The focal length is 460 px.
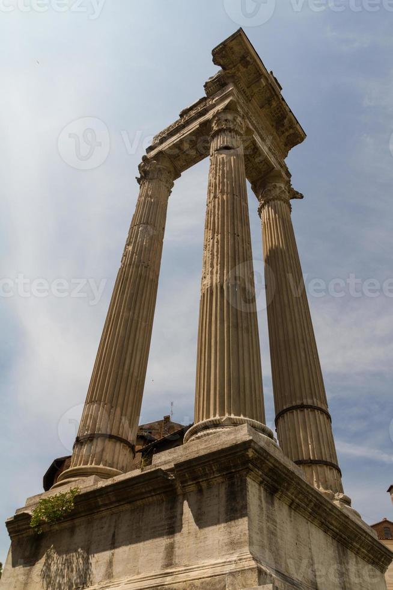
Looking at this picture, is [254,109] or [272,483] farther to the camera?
[254,109]

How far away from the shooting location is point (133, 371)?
15062 millimetres

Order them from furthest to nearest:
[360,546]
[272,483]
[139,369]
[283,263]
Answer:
[283,263] → [139,369] → [360,546] → [272,483]

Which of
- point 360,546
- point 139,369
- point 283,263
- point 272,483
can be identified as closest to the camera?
point 272,483

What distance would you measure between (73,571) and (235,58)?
19.7 meters

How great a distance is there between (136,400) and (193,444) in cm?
559

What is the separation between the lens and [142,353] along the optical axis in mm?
15711

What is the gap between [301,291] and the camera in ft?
59.4

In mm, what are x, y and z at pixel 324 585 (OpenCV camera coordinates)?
(2538, 5735, 9023)

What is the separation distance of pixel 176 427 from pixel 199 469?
43498 millimetres

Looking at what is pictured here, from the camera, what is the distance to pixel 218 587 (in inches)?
276

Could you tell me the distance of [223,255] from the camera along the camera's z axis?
13594mm

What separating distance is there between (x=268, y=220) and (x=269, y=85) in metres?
6.23

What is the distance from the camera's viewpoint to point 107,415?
13633 millimetres

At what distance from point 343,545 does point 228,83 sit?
58.9ft

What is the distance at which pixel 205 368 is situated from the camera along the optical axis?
11.4 meters

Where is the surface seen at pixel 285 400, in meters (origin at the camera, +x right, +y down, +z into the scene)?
(2.97, 3.49, 15.20)

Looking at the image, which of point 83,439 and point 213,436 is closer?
point 213,436

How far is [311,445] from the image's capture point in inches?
532

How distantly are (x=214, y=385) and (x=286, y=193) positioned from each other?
44.0 feet

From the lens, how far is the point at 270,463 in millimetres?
8500

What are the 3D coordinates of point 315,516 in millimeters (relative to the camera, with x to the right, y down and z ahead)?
(2508, 4667, 9641)

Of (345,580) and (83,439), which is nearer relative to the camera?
(345,580)
